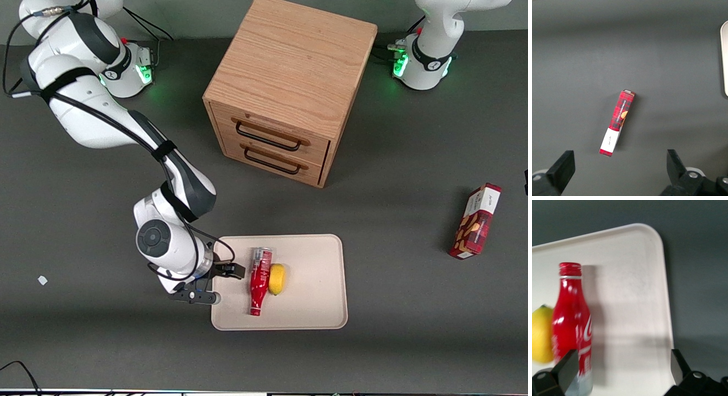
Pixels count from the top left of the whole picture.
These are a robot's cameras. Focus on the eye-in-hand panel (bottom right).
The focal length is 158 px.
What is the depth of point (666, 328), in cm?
22.7
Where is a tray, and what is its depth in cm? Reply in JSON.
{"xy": [630, 281], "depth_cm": 23.3}
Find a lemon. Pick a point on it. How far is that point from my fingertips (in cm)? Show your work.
Where the fingertips would meet: at (622, 352), depth ≈ 15.5 cm
Lemon: at (537, 335), depth ≈ 21.9 cm
Forward = object depth - fingertip depth = 21.9 - 15.5 = 6.4 cm
Right of the fingertips ≈ -12.4 cm
Down from the fingertips ≈ -0.1 cm
Total distance = √(forward² + right² + down²) = √(6.4² + (-12.4)² + (-0.1)²) = 14.0 cm
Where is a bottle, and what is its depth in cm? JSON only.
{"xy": [574, 323], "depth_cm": 20.2}
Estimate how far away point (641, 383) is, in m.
0.242
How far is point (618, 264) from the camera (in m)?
0.234
